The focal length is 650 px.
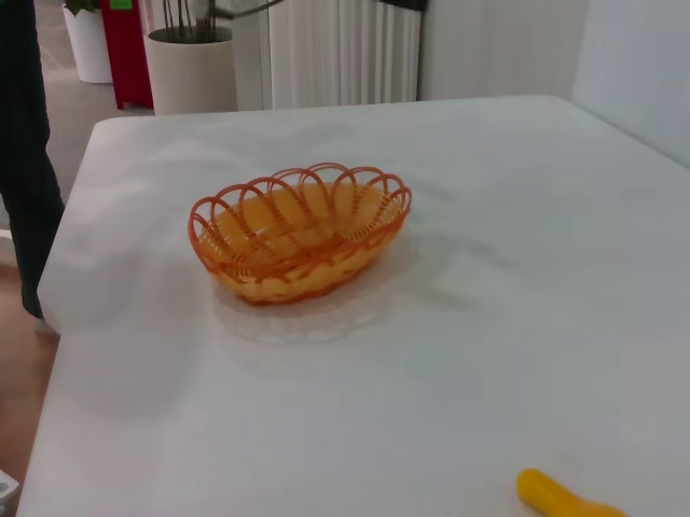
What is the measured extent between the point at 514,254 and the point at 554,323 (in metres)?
0.09

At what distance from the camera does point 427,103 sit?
0.83m

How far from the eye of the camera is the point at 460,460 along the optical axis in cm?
31.0

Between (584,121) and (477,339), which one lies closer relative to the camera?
(477,339)

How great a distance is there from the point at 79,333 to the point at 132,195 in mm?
205

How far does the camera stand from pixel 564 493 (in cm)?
27.6

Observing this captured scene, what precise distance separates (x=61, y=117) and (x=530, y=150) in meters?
2.36

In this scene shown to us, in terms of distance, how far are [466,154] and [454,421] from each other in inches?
15.45

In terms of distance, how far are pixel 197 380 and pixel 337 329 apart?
9.0 cm

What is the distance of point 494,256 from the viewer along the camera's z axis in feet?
1.58

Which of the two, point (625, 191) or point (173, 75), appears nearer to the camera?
point (625, 191)

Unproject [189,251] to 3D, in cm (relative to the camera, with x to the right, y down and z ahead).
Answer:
(-12.1, -0.6, 48.6)

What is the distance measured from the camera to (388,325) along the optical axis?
1.327 ft

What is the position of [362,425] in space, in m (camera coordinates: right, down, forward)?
(0.005, 0.084, 0.329)

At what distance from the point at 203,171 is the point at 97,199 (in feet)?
0.33

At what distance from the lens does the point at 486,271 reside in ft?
1.52

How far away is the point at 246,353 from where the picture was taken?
1.247ft

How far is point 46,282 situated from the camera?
448 mm

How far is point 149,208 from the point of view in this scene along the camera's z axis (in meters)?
0.55

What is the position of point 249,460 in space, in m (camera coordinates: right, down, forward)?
(-0.048, 0.095, 0.310)

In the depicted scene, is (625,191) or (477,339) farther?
(625,191)

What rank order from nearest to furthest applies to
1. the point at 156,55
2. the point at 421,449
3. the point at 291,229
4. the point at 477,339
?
the point at 421,449, the point at 477,339, the point at 291,229, the point at 156,55

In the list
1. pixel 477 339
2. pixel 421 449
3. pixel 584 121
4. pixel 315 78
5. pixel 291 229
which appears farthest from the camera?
pixel 315 78
